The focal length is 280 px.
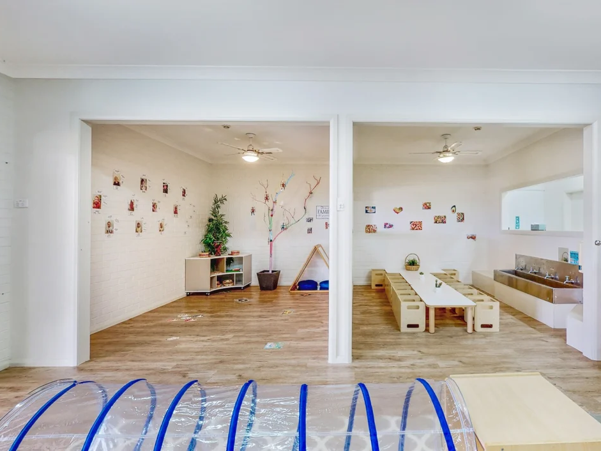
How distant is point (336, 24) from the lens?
79.8 inches

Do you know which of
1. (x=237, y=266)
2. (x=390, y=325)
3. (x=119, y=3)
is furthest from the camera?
(x=237, y=266)

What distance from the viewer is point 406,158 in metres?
5.63

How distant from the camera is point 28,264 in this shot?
100 inches

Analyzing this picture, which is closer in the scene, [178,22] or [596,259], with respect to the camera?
[178,22]

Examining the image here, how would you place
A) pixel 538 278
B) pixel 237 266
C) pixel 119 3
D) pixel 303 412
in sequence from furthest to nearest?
pixel 237 266
pixel 538 278
pixel 119 3
pixel 303 412

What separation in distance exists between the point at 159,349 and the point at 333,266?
196cm

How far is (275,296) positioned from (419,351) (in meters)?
2.78

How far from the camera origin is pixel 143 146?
4162 mm

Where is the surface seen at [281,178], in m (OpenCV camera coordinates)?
(-0.39, -0.99, 5.94)

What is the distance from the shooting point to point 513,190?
16.6 ft

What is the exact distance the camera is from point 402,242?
6.01m

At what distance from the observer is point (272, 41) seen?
2231 millimetres

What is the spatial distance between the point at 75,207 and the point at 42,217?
0.31m

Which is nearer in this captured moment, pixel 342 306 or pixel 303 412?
pixel 303 412

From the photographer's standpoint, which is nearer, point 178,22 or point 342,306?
point 178,22

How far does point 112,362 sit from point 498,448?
2.95 meters

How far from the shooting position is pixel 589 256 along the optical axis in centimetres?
261

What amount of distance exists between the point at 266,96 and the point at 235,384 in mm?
2511

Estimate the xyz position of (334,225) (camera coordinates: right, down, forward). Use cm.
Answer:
(31, 0, 257)

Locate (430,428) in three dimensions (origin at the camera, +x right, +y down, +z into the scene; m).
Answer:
(0.43, 0.68, 0.93)

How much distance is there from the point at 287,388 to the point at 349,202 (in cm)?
178

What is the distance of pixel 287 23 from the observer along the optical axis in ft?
6.67
